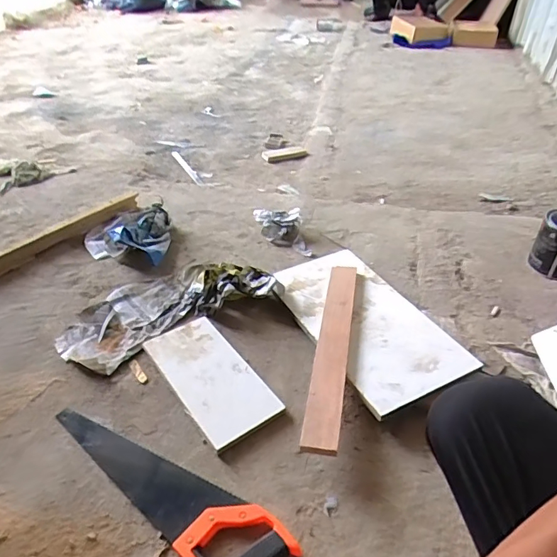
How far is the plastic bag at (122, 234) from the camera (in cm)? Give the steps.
Edges: (85, 248), (171, 221)
True size ≈ 22.0 cm
Apparent size = √((171 − 85)² + (248 − 221)²) = 90 px
Focal length ≈ 470 px
Distance = focal length × true size ÷ apparent size = 470 × 22.0 ÷ 90 = 114.9 cm
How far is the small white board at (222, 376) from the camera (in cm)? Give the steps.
Edges: (179, 325), (252, 430)
True size ≈ 22.8 cm
Apparent size = √((252 − 179)² + (430 − 325)²) = 128 px
Distance = focal length × true size ÷ apparent size = 470 × 22.8 ÷ 128 = 83.7 cm
